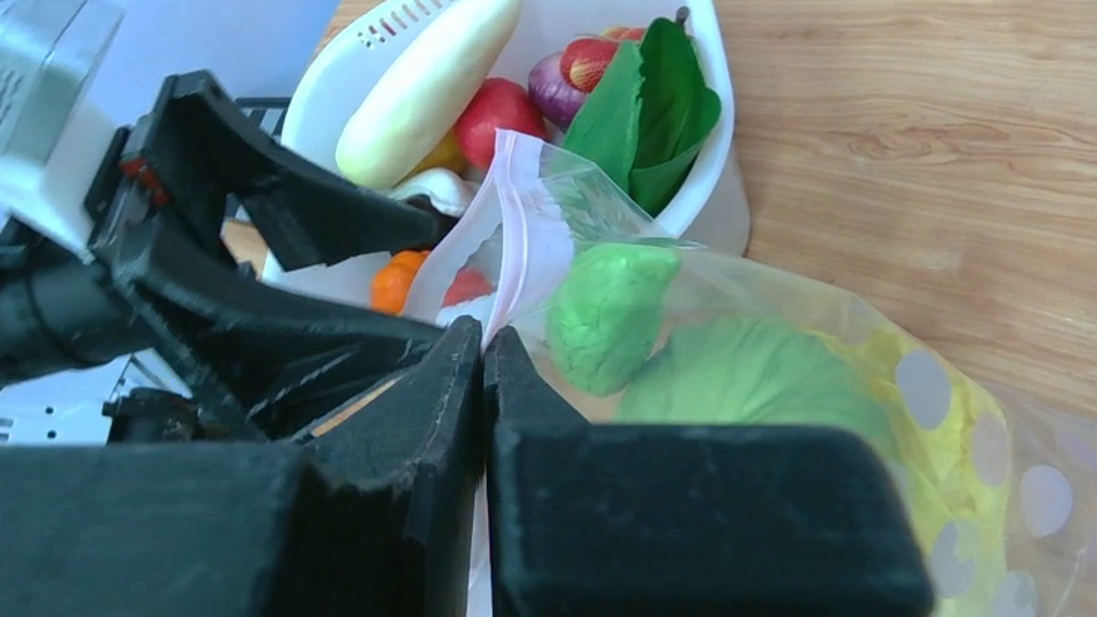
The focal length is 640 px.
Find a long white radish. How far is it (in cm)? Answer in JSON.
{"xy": [417, 100], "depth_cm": 47.7}
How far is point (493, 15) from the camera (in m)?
0.465
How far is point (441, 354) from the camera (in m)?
0.119
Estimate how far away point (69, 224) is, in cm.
18.0
